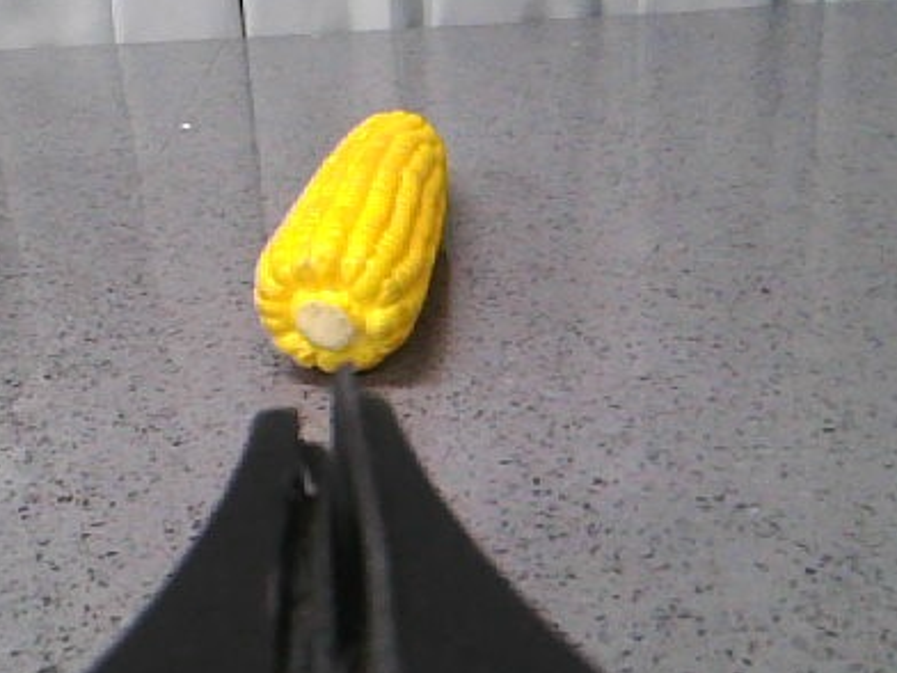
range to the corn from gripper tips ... 206 millimeters.
